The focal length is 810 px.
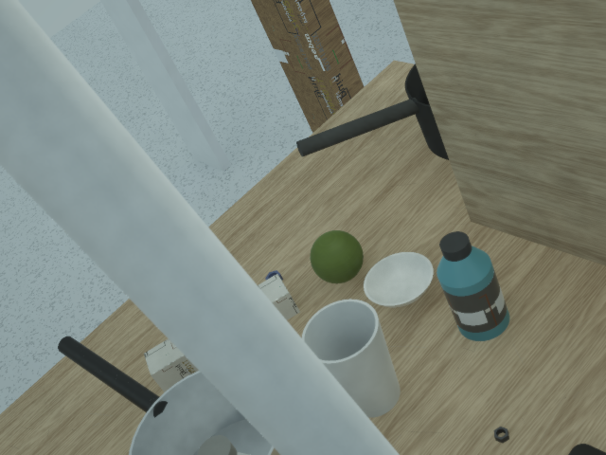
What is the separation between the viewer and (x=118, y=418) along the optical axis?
1.005m

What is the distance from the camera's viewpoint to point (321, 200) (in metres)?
1.172

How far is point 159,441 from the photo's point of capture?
869mm

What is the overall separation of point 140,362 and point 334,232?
0.311 metres

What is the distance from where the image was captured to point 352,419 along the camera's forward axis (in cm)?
37.8

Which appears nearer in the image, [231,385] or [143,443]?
[231,385]

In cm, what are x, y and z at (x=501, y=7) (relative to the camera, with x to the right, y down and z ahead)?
(17.8, -19.7, 73.4)

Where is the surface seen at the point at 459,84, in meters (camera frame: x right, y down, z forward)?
(0.163, -0.148, 0.851)

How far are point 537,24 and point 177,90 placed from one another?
2.281 meters

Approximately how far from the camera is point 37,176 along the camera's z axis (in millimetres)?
281

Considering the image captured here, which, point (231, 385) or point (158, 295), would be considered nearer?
point (158, 295)

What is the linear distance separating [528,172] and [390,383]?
0.267m

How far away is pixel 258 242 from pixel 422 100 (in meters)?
0.313

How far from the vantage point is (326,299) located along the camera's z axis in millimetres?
1019

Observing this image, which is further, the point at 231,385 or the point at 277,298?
the point at 277,298

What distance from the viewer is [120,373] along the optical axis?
903 mm

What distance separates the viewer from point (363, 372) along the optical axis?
0.802 m
